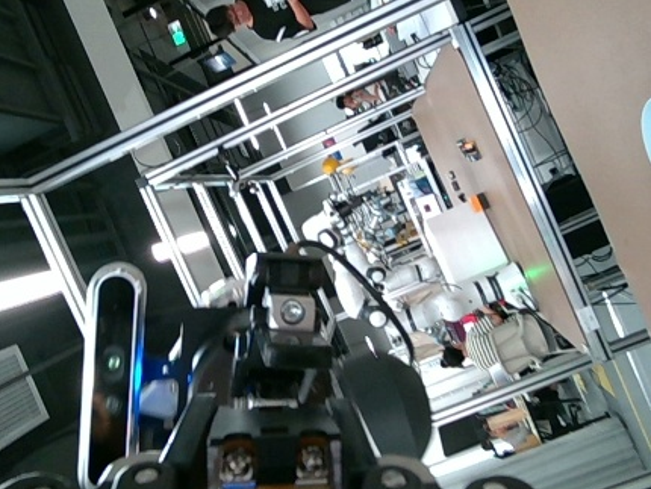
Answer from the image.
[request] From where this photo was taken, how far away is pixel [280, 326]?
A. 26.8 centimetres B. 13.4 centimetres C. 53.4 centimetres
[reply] A
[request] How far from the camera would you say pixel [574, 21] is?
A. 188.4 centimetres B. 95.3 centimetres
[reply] B
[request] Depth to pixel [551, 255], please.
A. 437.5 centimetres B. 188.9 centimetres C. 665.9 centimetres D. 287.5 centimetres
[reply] B
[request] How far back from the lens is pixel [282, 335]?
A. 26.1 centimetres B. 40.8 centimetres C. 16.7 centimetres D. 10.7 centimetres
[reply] A
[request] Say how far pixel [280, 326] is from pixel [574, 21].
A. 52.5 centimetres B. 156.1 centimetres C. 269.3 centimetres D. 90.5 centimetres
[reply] D
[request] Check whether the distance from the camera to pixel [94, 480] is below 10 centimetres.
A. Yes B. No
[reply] B
